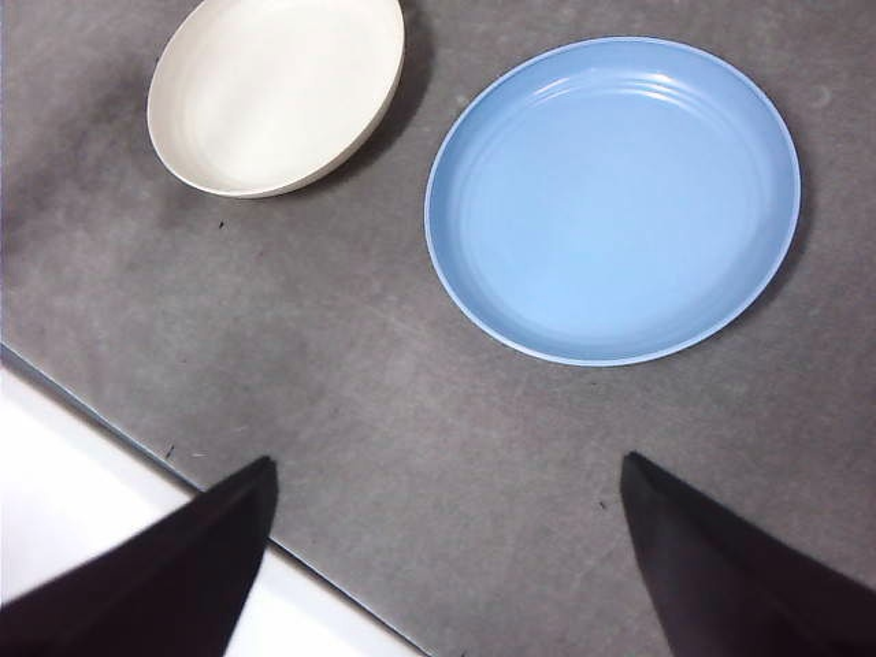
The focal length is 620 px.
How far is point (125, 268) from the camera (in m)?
0.45
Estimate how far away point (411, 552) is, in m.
0.33
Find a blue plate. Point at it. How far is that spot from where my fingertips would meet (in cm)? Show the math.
Where the fingertips would meet: at (453, 474), depth ≈ 12.3 cm
Blue plate: at (615, 199), depth ≈ 36.2 cm
Forward = object depth - fingertip depth = 36.2 - 12.3 = 23.9 cm
Right of the fingertips ≈ 9.6 cm
Down from the fingertips ≈ -10.4 cm
Total distance = sqrt(forward^2 + right^2 + down^2) = sqrt(23.9^2 + 9.6^2 + (-10.4)^2) = 27.8 cm
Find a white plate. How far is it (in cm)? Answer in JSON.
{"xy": [277, 92], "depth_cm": 45.3}
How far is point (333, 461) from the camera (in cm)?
36.1
